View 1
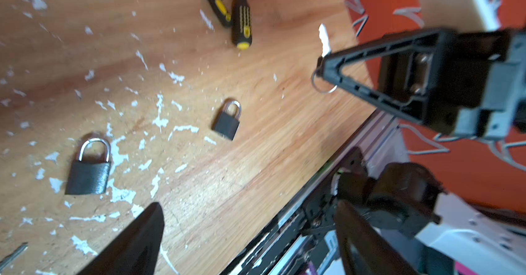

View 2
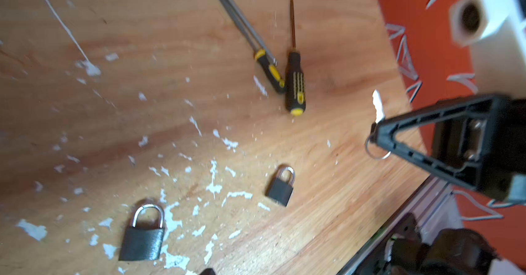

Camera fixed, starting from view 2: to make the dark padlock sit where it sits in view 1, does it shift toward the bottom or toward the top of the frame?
Toward the top
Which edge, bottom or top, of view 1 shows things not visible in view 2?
Bottom
